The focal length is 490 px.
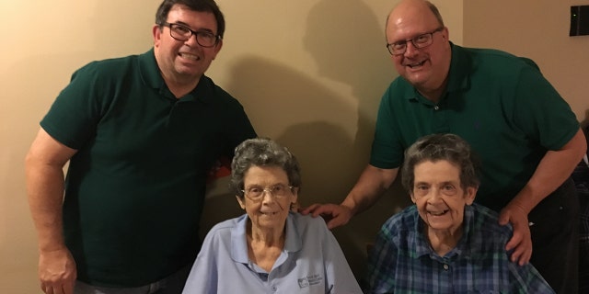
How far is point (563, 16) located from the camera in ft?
8.89

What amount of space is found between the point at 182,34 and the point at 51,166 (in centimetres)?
61

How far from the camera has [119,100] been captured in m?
1.62

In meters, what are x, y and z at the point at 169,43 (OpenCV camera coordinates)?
(-0.41, -0.34, 1.59)

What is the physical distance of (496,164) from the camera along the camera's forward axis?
70.1 inches

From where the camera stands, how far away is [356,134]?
2125 mm

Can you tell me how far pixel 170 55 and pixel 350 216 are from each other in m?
0.91

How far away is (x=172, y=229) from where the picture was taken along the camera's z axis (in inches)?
68.9

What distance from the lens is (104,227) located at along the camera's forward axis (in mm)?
1654

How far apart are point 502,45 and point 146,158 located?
1989mm

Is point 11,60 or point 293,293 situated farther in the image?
point 11,60

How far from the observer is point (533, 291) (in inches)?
61.5

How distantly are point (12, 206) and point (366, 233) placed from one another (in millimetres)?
1485

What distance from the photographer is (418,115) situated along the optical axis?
1855 millimetres

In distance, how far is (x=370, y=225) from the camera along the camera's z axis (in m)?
2.22

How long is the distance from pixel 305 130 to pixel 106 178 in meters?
0.83

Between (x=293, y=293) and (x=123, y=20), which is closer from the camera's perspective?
(x=293, y=293)

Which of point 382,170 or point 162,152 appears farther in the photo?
point 382,170

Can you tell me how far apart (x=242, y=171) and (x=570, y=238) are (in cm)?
127

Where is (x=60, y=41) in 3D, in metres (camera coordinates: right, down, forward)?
(-0.89, -0.40, 1.84)

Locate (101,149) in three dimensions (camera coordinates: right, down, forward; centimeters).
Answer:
(-65, 1, 163)
